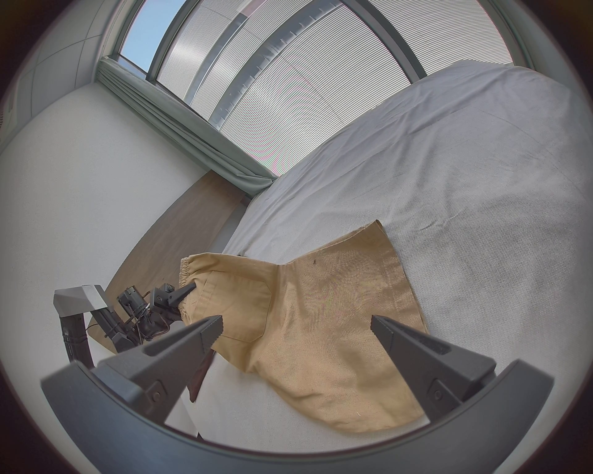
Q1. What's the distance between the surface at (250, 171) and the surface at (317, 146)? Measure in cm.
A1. ~58.2 centimetres

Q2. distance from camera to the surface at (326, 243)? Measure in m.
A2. Around 0.324 metres.

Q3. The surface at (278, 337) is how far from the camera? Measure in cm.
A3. 25.1 centimetres or so.

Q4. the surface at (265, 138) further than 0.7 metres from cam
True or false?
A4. true

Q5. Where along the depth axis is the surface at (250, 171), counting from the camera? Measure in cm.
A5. Roughly 124.0 centimetres.

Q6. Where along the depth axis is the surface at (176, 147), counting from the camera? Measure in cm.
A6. Its depth is about 109.6 centimetres.

